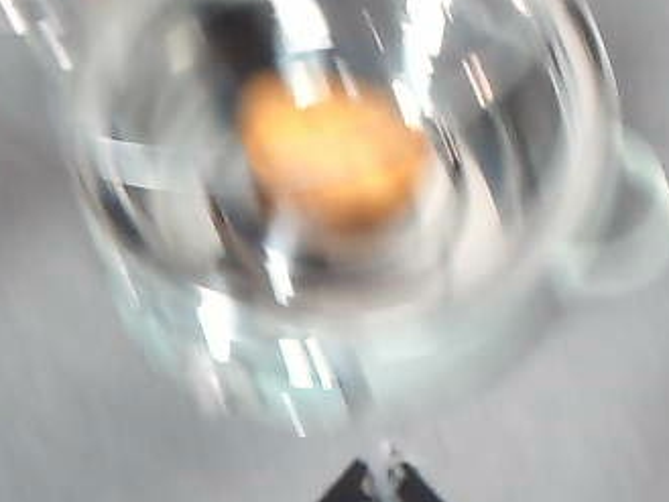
Prompt: Which is the more faraway one, the potato at x=332, y=155 or the spot at x=407, y=482?
Response: The potato at x=332, y=155

Prompt: Along the viewing direction, how far away is the spot at x=62, y=448?
Response: 474 millimeters

Prompt: Straight-line distance, the spot at x=574, y=472 to the potato at x=332, y=155?
Response: 209 millimeters

Prompt: Does the gap between the lens and the spot at x=393, y=433 exceed 1000 millimeters?
Response: No

